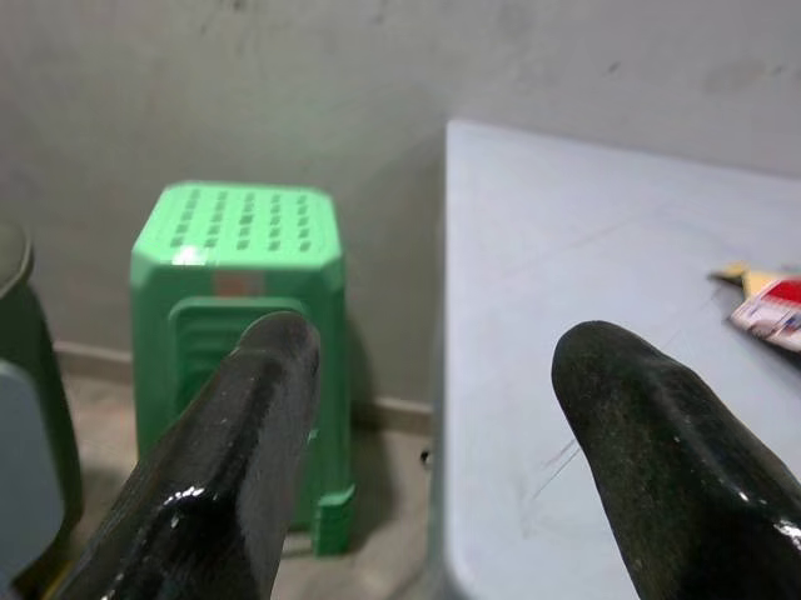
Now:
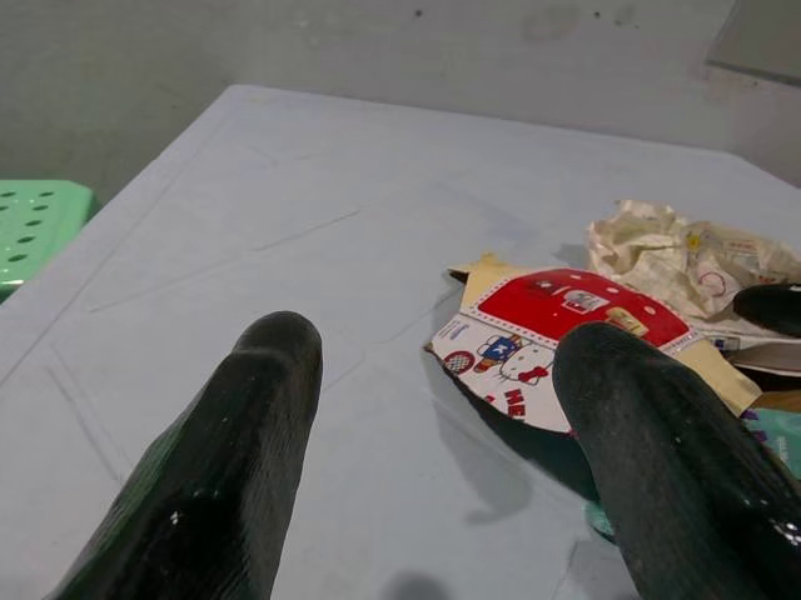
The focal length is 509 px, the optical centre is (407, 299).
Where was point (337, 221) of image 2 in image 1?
[607, 235]
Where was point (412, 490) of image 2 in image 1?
[757, 396]
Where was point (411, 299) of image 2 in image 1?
[691, 292]
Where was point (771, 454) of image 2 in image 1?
on the gripper
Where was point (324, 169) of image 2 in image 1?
[572, 195]
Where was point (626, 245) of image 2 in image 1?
out of view
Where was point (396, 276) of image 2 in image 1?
[672, 276]
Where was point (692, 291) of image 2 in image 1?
out of view
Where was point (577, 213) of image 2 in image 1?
[787, 244]
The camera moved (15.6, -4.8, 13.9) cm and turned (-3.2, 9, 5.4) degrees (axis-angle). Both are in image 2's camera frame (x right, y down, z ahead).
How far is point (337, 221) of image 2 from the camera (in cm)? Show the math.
Match in image 1: (607, 235)
Lens distortion: small
Without the rotation = (607, 235) rotated by (3.2, -9, -5.4) degrees = (513, 195)
Disparity in x = 513 - 337 = 176 px
Pixels from centre = 513 - 407 = 106 px
Depth = (focal length · move right - pixels from centre · move ahead) / disparity = (509 · 15.6 - 106 · 13.9) / 176 = (7940.4 - 1473.4) / 176 = 6467 / 176 = 36.7 cm
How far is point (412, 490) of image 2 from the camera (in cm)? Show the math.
Match in image 1: (757, 396)
Lens distortion: small
Without the rotation = (757, 396) rotated by (3.2, -9, -5.4) degrees = (653, 333)
Disparity in x = 653 - 412 = 241 px
Pixels from centre = 653 - 407 = 246 px
Depth = (focal length · move right - pixels from centre · move ahead) / disparity = (509 · 15.6 - 246 · 13.9) / 241 = (7940.4 - 3419.4) / 241 = 4521 / 241 = 18.8 cm
